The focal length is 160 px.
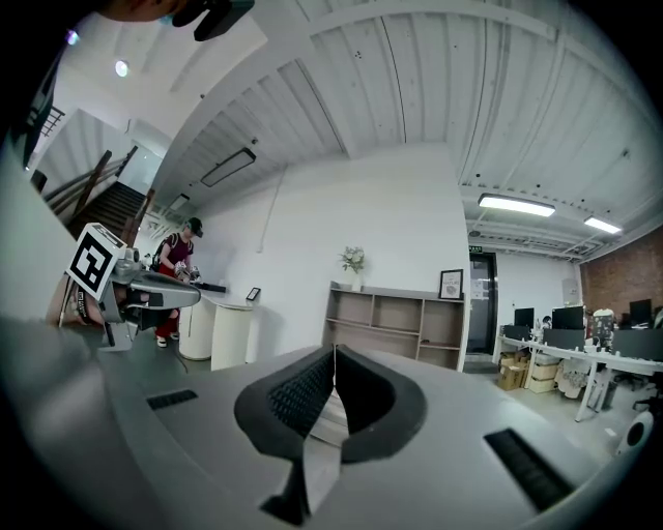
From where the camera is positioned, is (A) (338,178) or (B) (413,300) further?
(A) (338,178)

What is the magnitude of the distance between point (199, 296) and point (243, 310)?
1147 mm

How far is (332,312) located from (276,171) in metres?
2.299

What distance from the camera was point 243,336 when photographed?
1162 mm

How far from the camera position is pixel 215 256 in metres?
2.176

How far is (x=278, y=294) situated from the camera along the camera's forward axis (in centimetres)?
148.4

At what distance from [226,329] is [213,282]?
1.415 meters

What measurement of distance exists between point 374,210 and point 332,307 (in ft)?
2.999

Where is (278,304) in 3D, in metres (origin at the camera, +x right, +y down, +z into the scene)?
(-0.547, 0.358, 1.450)

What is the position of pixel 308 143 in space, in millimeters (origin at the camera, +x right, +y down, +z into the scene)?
(-337, -1610, 1686)

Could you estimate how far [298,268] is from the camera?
1.467m

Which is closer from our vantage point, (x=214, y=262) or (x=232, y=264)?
(x=232, y=264)

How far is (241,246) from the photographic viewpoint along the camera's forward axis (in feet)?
6.341

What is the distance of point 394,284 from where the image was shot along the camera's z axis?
1107 millimetres

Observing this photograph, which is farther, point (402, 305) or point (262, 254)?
point (262, 254)

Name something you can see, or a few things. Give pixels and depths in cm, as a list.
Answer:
- white rounded cabinet (224, 331): 102.0 cm

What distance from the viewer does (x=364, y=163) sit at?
153.3 centimetres

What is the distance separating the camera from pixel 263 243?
1760 mm
